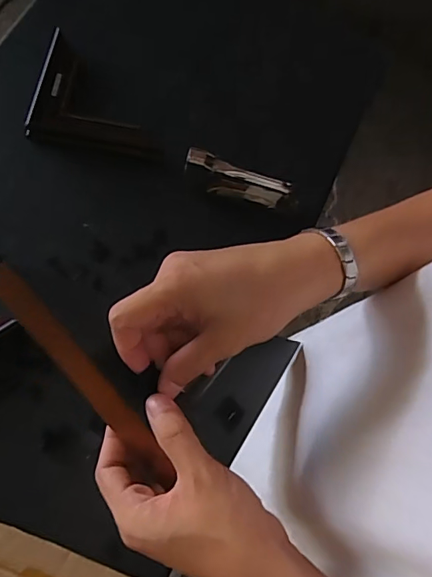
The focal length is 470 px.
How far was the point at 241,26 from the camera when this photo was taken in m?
1.082

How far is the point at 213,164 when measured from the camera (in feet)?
2.072

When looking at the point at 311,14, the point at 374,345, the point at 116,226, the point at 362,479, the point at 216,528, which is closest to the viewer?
the point at 216,528

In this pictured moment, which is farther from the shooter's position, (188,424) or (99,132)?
(99,132)

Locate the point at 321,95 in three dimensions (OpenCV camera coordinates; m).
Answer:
(0.296, -0.547, 1.331)

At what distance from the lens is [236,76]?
1.151 metres

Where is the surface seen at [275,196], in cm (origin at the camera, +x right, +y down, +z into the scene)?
(8.2, -13.0, 66.3)

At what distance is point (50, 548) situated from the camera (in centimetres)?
52.0

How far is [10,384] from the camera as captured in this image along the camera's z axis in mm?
574

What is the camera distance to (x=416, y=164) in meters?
1.679

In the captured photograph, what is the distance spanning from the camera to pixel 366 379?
343 mm

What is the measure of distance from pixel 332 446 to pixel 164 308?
16.3cm

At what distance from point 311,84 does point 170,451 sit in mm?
1224

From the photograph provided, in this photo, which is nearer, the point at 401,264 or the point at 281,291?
the point at 281,291

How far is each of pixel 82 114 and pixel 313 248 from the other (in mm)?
566

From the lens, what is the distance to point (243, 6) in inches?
41.97

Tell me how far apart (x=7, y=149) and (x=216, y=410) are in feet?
1.786

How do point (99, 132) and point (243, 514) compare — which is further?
point (99, 132)

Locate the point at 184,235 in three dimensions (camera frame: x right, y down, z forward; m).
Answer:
(-0.049, -0.079, 0.686)

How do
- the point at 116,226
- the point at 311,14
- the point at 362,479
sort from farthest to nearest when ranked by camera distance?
the point at 311,14 > the point at 116,226 > the point at 362,479

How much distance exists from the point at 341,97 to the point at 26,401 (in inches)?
48.73

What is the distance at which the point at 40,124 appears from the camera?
0.673 m

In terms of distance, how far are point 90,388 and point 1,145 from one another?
51.8 centimetres
